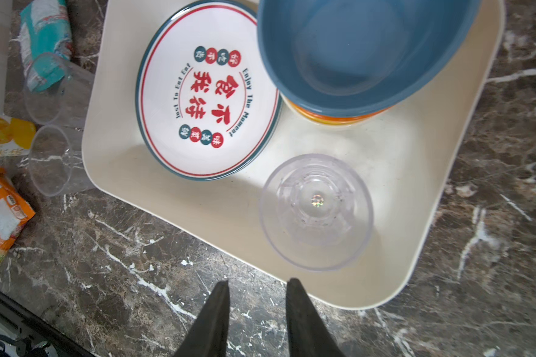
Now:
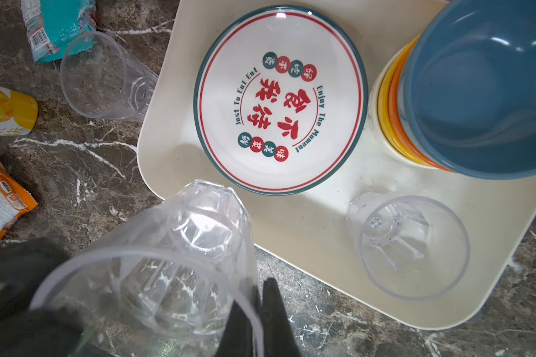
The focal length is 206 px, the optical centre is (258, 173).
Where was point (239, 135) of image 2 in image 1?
[179, 128]
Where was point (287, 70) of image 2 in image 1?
[216, 60]
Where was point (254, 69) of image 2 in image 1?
[187, 65]
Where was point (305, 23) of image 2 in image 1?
[223, 13]
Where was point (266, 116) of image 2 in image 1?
[201, 106]
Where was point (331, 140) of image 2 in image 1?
[260, 120]
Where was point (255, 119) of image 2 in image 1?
[192, 111]
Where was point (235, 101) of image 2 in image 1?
[174, 97]
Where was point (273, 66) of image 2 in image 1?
[203, 58]
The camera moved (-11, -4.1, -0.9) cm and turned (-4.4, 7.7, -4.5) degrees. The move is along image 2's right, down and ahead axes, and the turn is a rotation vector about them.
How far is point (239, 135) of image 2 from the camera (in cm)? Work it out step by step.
Same point in image 1: (179, 128)
Lens distortion: small
Without the rotation = (179, 128) rotated by (4.4, -7.7, 4.5) degrees = (148, 100)
Disparity in x = 148 − 239 = -91 px
Pixels from centre = 148 − 258 = -110 px
Depth = (focal length × move right − pixels from centre × move ahead) ÷ disparity = (206 × (-11) − (-110) × (-0.9)) ÷ (-91) = (-2266 − 99) ÷ (-91) = -2365 ÷ (-91) = 26.0 cm
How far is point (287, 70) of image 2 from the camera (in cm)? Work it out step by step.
Same point in image 1: (216, 60)
Lens distortion: small, but non-square pixels can throw off triangulation
Estimated depth ≈ 24.7 cm
